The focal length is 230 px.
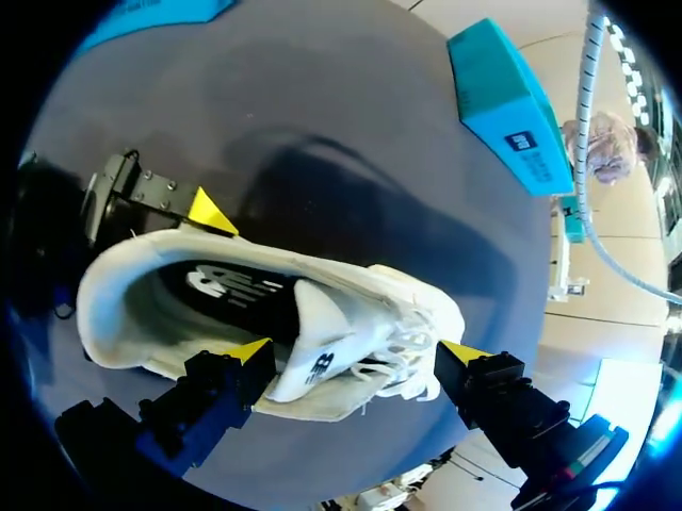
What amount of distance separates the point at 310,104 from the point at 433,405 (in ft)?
1.385

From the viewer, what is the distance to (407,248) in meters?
0.236

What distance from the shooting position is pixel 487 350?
35.0cm

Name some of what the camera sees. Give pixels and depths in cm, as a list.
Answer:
- dark insole [230, 286]: 11.9 cm
- tongue [313, 341]: 7.1 cm

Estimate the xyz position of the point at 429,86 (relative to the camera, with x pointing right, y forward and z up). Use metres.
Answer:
(0.115, 0.258, 0.274)

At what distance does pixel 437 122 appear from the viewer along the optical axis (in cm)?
26.1

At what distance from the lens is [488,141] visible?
1.033 ft

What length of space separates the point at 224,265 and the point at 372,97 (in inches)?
9.27

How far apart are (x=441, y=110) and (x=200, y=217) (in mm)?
341

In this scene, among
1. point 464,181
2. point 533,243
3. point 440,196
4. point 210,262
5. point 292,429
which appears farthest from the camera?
point 533,243

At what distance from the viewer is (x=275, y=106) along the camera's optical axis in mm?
160

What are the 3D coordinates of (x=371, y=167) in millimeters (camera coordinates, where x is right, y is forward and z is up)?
(15, 211, 94)

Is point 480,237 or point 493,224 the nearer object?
point 480,237

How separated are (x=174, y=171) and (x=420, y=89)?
0.323 m

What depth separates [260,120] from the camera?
0.511 feet

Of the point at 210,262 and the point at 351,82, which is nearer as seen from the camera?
the point at 210,262

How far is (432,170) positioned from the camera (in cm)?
25.4

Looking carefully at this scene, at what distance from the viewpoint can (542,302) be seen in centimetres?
56.0
